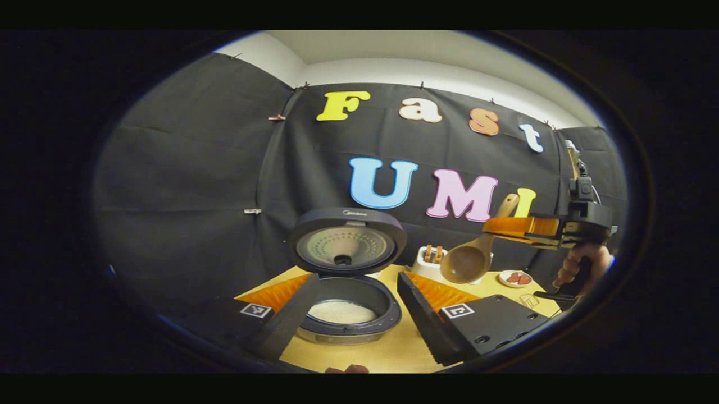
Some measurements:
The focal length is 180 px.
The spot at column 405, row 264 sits 35 in from the camera.
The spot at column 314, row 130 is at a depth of 36 in.
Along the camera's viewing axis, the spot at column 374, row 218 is 12 in out.
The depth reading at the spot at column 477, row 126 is 29 in.
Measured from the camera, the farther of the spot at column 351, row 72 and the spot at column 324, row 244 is the spot at column 351, row 72.
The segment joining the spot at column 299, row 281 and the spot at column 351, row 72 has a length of 53 in.
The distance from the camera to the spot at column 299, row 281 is 5 in.
